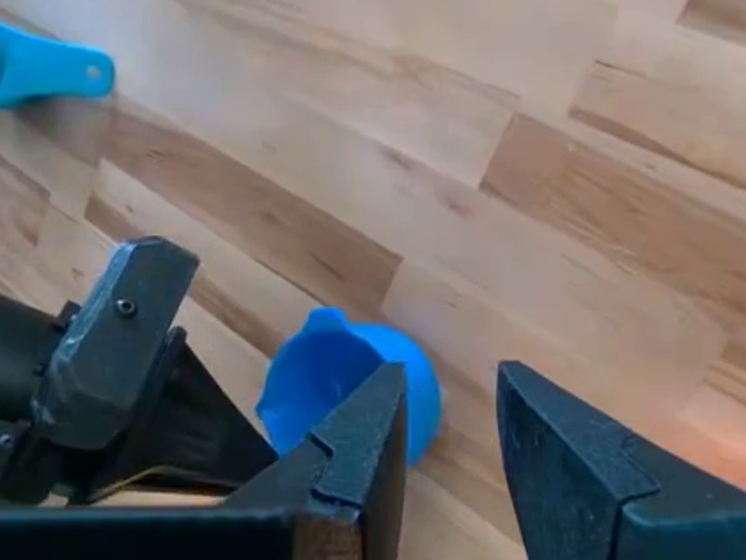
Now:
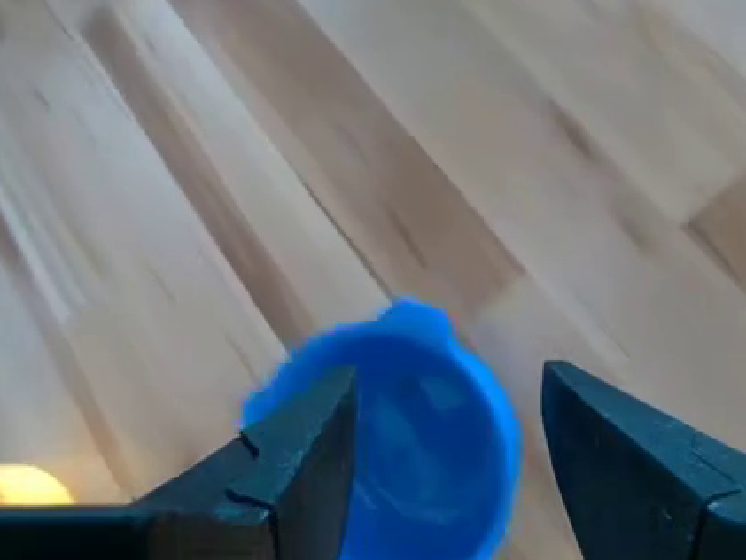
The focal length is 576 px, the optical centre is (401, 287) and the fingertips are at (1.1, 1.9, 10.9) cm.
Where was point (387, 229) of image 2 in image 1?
[313, 266]
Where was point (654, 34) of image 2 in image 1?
[420, 76]
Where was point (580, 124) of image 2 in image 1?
[398, 151]
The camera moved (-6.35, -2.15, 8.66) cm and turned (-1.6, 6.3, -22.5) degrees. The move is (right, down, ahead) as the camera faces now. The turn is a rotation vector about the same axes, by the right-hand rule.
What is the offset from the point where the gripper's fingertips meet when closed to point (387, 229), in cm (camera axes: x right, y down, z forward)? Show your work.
Match in image 1: (313, 266)
Lens distortion: small
With the camera's turn undone = (313, 266) rotated by (1.6, -6.3, 22.5) degrees = (267, 204)
Disparity in x = 267 - 387 = -120 px
Pixels from centre = 267 - 401 = -134 px
Depth = (focal length * move right - pixels from centre * move ahead) / disparity = (576 * (-6.35) - (-134) * 8.66) / (-120) = (-3657.6 - (-1160.44)) / (-120) = -2497.16 / (-120) = 20.8 cm
Right of the camera = (x - centre x) * depth / focal length = (387 - 401) * 20.8 / 576 = -0.5 cm
Down from the camera = (y - centre y) * depth / focal length = (229 - 287) * 20.8 / 576 = -2.1 cm
Offset = (right, down, depth) - fingertips = (-0.5, -2.1, 20.8) - (1.1, 1.9, 10.9) = (-1.6, -4.0, 9.9) cm
Between the fingers? no
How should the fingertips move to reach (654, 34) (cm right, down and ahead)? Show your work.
Match in image 1: (420, 76)
Lens distortion: small
With the camera's turn undone = (420, 76) rotated by (1.6, -6.3, 22.5) degrees = (441, 70)
Disparity in x = 441 - 654 = -213 px
Pixels from centre = 441 - 401 = 40 px
Depth = (focal length * move right - pixels from centre * move ahead) / disparity = (576 * (-6.35) - 40 * 8.66) / (-213) = (-3657.6 - 346.4) / (-213) = -4004 / (-213) = 18.8 cm
Right of the camera = (x - centre x) * depth / focal length = (654 - 401) * 18.8 / 576 = 8.3 cm
Down from the camera = (y - centre y) * depth / focal length = (34 - 287) * 18.8 / 576 = -8.3 cm
Offset = (right, down, depth) - fingertips = (8.3, -8.3, 18.8) - (1.1, 1.9, 10.9) = (7.2, -10.2, 7.9) cm
Between the fingers? no
